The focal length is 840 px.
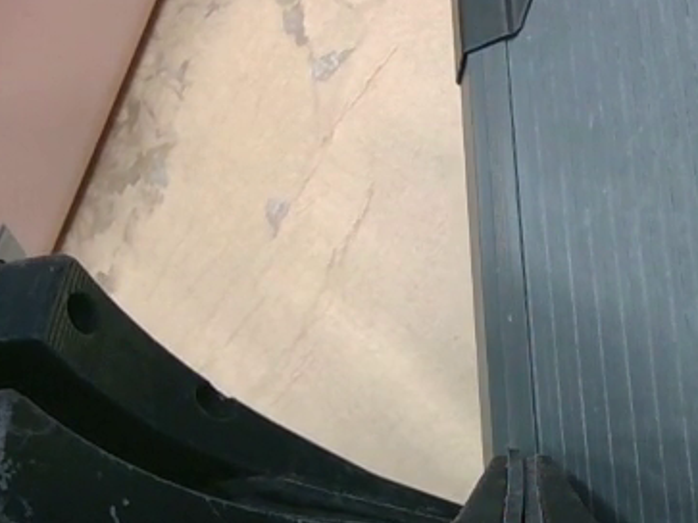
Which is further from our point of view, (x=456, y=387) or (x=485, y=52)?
(x=456, y=387)

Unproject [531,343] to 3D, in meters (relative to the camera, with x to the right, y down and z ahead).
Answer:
(0.034, 0.015, 0.154)

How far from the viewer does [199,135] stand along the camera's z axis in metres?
0.453

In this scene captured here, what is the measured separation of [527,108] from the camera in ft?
0.524

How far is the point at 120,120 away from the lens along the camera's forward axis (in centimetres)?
51.9

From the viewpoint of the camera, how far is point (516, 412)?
0.155 m

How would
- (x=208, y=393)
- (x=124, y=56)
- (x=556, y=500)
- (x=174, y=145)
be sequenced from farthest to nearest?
(x=124, y=56) → (x=174, y=145) → (x=208, y=393) → (x=556, y=500)

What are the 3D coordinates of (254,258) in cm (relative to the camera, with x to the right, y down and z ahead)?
(-4.1, -0.1, 40.4)

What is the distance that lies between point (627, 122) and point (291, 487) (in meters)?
0.098

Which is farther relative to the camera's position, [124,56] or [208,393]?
[124,56]

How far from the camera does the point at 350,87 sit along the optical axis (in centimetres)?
36.9

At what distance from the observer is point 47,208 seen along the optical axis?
52.7 cm

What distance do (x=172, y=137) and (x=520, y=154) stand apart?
0.339 meters

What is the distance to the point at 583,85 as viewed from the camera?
0.150 m

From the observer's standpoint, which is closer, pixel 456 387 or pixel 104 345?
pixel 104 345

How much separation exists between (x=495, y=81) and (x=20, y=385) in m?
0.101

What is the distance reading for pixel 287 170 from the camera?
394mm

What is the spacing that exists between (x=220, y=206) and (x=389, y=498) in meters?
0.268

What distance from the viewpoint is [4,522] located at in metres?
0.129

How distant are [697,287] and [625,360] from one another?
18 mm

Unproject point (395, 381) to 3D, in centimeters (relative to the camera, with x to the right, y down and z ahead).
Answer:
(1.9, 4.6, 32.6)

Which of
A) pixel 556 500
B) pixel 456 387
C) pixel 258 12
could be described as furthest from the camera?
pixel 258 12

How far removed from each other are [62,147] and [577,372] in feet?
1.382
